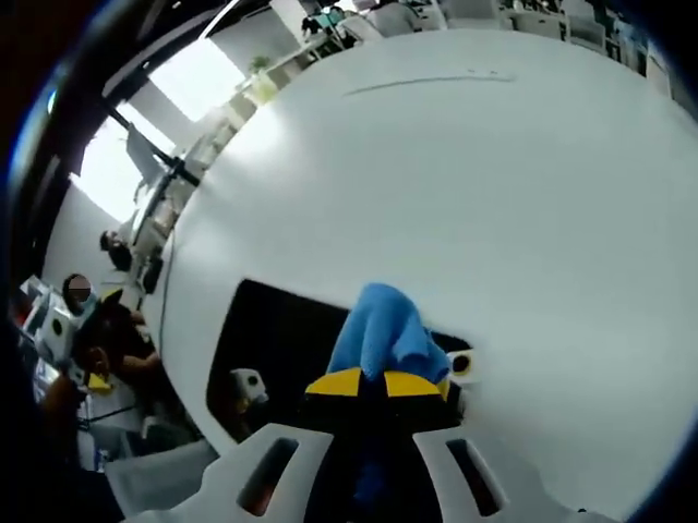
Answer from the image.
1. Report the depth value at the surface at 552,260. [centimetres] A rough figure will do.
Roughly 12cm.
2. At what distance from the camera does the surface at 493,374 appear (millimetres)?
Roughly 108mm from the viewpoint.
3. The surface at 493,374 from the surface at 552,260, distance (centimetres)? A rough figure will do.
Around 8cm.
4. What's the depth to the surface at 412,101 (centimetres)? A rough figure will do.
I'd say 25cm.
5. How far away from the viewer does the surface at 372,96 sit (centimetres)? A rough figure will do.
I'd estimate 30cm.
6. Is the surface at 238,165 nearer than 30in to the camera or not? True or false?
true
